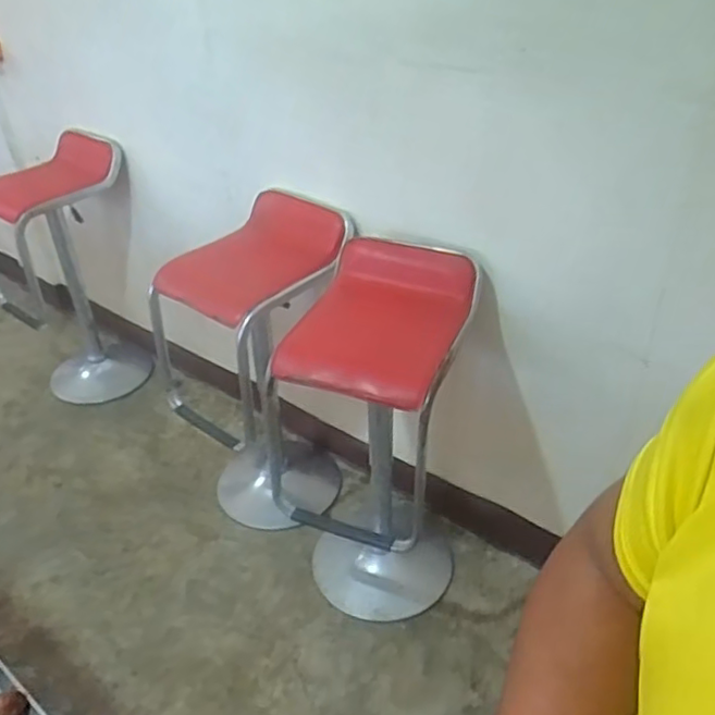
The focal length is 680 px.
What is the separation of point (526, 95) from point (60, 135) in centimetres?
165.6

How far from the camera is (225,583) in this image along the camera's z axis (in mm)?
1806

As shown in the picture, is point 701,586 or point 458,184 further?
point 458,184

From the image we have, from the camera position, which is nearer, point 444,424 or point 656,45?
point 656,45

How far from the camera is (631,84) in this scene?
1.361 m

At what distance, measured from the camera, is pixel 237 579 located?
1821 millimetres

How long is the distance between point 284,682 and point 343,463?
752 mm

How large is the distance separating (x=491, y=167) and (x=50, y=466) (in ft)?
5.260

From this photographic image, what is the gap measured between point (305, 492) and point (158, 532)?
0.438 m

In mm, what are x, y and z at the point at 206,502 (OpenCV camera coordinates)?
(-457, 437, 2050)

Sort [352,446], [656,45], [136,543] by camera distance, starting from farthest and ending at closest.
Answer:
[352,446] > [136,543] > [656,45]

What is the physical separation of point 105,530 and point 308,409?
0.694m

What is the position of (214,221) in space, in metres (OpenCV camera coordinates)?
(-0.438, -0.417, 2.099)

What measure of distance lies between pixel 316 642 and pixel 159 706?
0.374 m

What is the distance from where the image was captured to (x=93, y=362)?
96.52 inches

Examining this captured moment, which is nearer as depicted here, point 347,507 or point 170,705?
point 170,705

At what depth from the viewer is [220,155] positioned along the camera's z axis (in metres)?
1.877

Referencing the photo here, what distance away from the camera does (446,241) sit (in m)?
1.939

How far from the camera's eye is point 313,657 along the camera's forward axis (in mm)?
1588

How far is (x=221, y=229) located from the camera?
213.0 cm

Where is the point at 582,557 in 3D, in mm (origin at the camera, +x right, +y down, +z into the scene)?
(161, 143, 486)

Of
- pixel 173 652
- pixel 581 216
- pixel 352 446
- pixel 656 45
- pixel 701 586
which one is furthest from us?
pixel 352 446

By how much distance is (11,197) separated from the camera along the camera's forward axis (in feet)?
6.737
